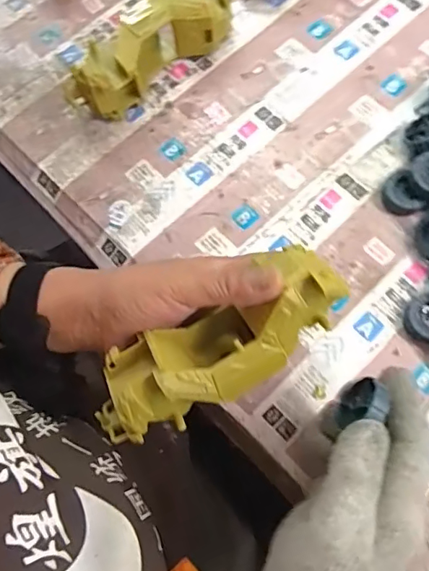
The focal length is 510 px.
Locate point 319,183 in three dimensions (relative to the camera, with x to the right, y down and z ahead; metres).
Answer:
(0.093, -0.089, 0.450)

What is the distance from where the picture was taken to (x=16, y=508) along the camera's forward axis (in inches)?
10.72

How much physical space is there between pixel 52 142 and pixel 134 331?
0.837ft

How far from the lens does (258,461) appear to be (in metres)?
0.395

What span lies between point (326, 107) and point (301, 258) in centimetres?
21.6

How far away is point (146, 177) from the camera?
1.536 ft

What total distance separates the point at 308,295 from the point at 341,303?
4.76 inches

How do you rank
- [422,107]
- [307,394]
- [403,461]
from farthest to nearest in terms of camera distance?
1. [422,107]
2. [307,394]
3. [403,461]

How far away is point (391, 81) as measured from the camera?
1.566 feet

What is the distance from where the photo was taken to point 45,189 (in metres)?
0.484

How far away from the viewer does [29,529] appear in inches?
10.83

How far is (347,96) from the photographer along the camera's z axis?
478 millimetres

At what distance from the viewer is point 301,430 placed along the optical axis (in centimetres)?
38.6

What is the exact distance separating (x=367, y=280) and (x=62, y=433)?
264 millimetres

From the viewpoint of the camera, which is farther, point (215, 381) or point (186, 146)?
point (186, 146)

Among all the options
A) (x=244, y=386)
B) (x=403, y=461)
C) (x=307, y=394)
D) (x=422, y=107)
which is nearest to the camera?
(x=403, y=461)

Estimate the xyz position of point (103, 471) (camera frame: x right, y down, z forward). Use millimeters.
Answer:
(-72, 122, 333)

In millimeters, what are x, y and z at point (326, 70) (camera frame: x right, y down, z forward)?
(107, -204, 492)

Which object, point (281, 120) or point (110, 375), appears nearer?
point (110, 375)

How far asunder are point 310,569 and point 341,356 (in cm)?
18.1

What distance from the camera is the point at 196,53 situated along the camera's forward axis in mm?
500
